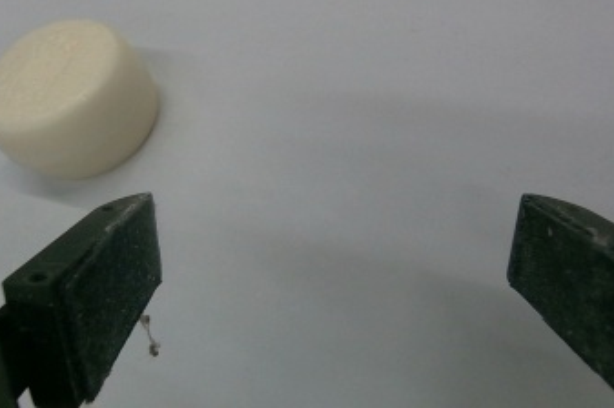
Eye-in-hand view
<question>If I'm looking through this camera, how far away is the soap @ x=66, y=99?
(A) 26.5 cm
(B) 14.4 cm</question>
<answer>B</answer>
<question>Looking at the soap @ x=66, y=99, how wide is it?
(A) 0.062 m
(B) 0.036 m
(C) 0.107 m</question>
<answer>A</answer>
